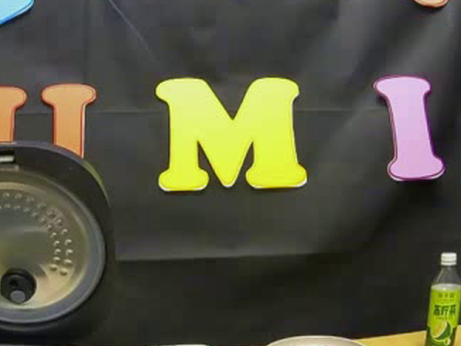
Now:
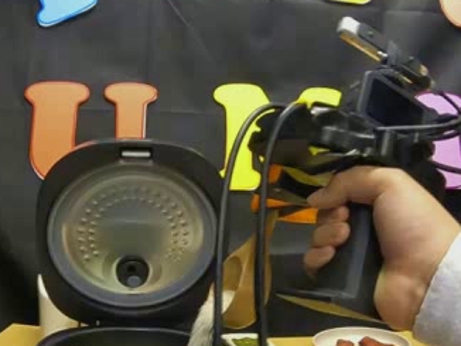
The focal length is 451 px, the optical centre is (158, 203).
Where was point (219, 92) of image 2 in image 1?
[161, 88]
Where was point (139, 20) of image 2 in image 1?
[76, 18]
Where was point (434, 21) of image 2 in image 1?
[396, 1]
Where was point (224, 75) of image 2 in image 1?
[166, 70]
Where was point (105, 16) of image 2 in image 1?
[42, 17]
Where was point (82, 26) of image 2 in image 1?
[19, 28]
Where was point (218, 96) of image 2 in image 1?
[160, 93]
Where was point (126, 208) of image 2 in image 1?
[1, 218]
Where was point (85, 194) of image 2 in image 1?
out of view
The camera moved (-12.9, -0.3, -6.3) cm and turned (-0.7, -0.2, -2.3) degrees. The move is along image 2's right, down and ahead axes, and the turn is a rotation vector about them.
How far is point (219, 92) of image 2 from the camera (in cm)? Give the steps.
Same point in image 1: (161, 88)
Lens distortion: too large to triangulate
Depth by eye ≈ 106.7 cm
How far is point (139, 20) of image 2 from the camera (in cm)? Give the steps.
Same point in image 1: (76, 18)
Lens distortion: too large to triangulate
Depth by eye ≈ 106.1 cm
